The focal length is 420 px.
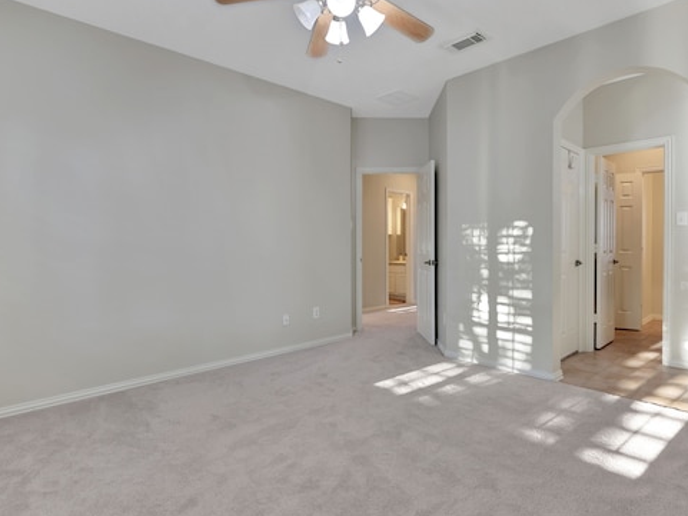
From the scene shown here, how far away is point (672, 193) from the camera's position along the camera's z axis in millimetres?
3825

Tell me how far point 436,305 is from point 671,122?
9.15ft

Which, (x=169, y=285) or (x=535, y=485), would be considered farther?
(x=169, y=285)

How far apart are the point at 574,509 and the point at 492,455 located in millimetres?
492

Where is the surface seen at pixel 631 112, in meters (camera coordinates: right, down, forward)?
(2.80, -1.42, 4.02)

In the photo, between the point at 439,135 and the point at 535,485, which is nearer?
the point at 535,485

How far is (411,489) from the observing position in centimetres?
192

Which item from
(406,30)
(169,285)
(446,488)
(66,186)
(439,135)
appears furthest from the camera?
(439,135)

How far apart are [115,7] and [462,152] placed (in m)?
3.01

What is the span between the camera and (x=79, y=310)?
3.09 m

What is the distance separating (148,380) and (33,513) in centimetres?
167

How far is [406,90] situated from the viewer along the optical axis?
170 inches

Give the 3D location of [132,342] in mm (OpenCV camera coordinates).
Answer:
(-1677, 669, 3354)

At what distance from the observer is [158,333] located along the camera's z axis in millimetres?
3492

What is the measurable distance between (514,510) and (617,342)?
12.7 feet

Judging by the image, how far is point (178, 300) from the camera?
3.60m

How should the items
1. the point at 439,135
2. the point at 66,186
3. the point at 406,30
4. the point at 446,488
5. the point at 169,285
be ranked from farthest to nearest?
the point at 439,135, the point at 169,285, the point at 66,186, the point at 406,30, the point at 446,488

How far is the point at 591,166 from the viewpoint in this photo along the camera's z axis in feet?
14.2

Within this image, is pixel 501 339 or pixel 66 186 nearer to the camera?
pixel 66 186

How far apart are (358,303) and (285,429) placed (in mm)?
2829

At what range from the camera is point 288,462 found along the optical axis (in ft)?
7.11

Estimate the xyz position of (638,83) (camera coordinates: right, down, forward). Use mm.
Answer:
(2828, -1674, 3964)

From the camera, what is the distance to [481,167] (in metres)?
3.86
